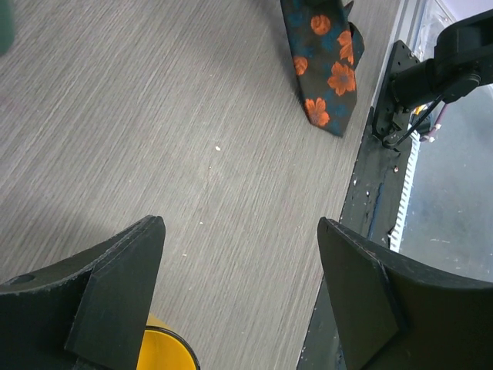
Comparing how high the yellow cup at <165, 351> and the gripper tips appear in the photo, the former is lower.
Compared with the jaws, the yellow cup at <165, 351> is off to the left.
